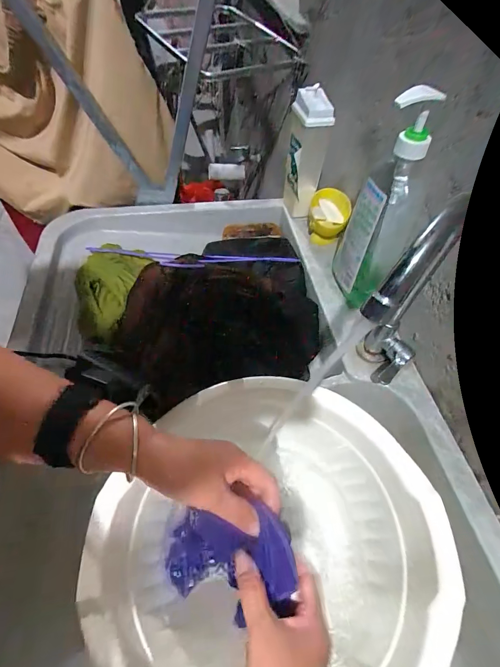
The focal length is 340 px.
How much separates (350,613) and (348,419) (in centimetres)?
23.2

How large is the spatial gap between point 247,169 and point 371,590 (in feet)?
4.41

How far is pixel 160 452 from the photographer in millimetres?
266

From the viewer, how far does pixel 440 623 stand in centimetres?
32.2

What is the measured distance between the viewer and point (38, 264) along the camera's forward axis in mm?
571

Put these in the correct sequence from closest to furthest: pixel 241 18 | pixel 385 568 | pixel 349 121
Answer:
1. pixel 385 568
2. pixel 349 121
3. pixel 241 18

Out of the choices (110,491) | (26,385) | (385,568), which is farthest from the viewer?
(385,568)

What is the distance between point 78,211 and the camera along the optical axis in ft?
2.10

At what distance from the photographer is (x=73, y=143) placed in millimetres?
631

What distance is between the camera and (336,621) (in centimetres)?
40.5

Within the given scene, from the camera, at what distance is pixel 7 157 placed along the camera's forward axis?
645mm

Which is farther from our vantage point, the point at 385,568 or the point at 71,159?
the point at 71,159

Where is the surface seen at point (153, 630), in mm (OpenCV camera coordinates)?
(-107, 329, 372)

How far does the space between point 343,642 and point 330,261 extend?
52.2 centimetres

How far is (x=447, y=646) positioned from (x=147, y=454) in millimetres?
330

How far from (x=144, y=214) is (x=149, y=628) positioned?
633 millimetres

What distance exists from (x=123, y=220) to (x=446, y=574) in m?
0.71

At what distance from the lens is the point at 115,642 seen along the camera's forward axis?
1.039 feet

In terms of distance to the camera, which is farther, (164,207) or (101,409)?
(164,207)

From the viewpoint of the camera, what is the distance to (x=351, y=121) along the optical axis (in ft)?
1.73

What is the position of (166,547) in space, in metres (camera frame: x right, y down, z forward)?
(-0.110, 0.282, 0.441)

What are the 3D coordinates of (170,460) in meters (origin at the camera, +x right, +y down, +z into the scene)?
(-0.064, 0.101, 0.267)

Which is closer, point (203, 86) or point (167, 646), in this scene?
point (167, 646)
